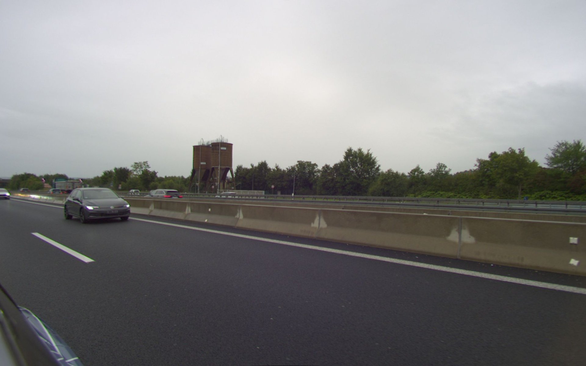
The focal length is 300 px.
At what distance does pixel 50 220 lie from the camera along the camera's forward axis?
1428 cm

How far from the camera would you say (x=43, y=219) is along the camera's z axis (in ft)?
48.7

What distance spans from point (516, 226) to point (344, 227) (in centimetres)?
361

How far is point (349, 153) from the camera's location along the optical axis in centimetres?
7220

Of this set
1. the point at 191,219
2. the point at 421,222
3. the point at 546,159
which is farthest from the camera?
the point at 546,159

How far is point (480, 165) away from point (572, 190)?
17.6 metres

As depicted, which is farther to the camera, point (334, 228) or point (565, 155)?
point (565, 155)

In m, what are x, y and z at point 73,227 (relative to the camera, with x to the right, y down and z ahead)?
(-8.11, 1.69, 11.48)

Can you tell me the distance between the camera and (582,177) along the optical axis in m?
50.7

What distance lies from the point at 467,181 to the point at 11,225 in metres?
75.9

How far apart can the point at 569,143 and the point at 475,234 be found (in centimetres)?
6692

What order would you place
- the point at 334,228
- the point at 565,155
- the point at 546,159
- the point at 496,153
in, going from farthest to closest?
the point at 496,153 → the point at 546,159 → the point at 565,155 → the point at 334,228

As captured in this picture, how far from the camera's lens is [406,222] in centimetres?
685

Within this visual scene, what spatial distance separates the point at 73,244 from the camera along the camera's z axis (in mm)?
8143

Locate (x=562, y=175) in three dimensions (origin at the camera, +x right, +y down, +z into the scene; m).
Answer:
(47.31, -1.16, 52.62)

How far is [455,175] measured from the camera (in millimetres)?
71632

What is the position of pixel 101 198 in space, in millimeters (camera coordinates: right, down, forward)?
(-8357, 703, 13636)

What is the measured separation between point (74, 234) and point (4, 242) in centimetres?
163

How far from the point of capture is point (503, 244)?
18.5 feet

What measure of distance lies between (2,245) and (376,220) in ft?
31.5

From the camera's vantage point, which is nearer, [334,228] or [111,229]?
[334,228]

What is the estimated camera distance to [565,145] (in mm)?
55201
